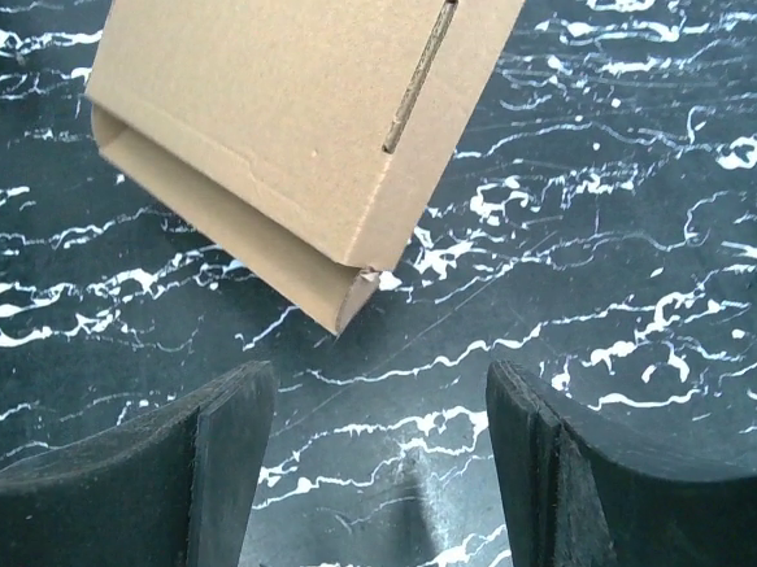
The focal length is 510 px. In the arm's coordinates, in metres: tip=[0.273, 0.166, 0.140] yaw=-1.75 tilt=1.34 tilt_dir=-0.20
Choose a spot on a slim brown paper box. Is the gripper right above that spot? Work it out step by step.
Slim brown paper box: at (295, 126)
Where the gripper would land: (363, 457)
Error right in the image ≈ -0.031 m
Error up in the image ≈ 0.093 m
Image right, in the arm's axes = (cos(yaw), sin(yaw)) = (cos(-1.75), sin(-1.75)) = (-0.178, -0.984)
Image up, in the arm's axes = (-sin(yaw), cos(yaw)) = (0.984, -0.178)
Move = error right * image right + error up * image up = -0.031 * (-0.178, -0.984) + 0.093 * (0.984, -0.178) = (0.097, 0.014) m
Target = tip + move = (0.273, 0.166) + (0.097, 0.014) = (0.370, 0.180) m
Length of the move = sqrt(0.097^2 + 0.014^2) = 0.098 m
Lined up (within 0.02 m)? 0.098 >= 0.02, so no
